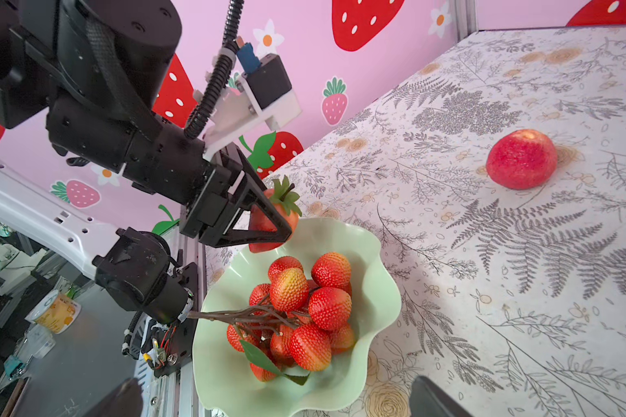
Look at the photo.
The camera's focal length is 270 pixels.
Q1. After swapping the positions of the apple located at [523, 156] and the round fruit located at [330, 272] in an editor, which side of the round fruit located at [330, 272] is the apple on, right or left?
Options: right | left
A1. left

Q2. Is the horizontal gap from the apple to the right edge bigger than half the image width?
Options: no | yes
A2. no

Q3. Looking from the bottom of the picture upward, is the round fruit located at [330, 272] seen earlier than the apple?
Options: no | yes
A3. yes

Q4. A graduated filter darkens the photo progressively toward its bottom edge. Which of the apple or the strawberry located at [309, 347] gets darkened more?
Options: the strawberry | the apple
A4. the strawberry

